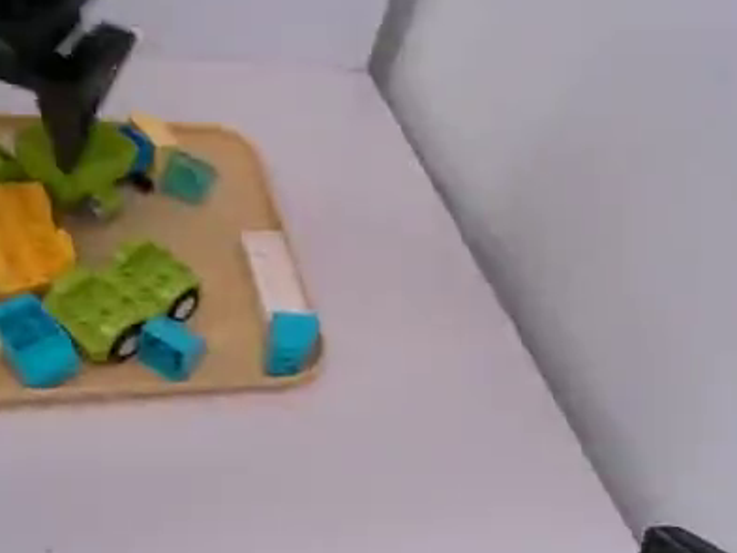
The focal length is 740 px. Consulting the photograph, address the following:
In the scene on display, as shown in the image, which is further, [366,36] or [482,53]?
[366,36]

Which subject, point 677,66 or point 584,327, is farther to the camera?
point 584,327

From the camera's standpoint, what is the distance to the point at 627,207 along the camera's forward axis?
517mm

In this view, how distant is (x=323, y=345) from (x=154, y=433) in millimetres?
132

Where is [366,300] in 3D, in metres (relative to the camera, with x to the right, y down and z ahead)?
(-0.003, 0.018, 0.551)

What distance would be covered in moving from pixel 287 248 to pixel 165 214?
0.095m

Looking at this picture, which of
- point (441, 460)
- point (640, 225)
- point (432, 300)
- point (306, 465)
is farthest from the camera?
point (432, 300)

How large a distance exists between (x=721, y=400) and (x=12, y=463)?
0.404 m

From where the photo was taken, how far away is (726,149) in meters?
0.451

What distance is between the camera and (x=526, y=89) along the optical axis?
611 mm

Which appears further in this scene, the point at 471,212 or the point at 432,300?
the point at 471,212

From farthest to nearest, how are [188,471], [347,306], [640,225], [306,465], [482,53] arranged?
[482,53] > [347,306] > [640,225] > [306,465] > [188,471]

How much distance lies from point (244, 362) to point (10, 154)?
225mm

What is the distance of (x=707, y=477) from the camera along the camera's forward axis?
0.459 metres

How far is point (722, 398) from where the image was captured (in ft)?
1.481

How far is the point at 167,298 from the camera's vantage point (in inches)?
17.73

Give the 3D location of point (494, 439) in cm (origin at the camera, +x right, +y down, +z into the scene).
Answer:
(8.2, 10.8, 49.5)

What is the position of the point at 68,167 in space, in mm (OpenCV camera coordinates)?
(-153, -56, 364)

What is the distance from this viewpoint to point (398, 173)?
683 millimetres

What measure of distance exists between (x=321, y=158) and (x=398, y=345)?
0.704 ft

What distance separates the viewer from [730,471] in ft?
1.461

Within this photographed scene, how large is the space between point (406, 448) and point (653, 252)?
204 millimetres

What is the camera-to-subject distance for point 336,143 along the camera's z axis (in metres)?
0.687
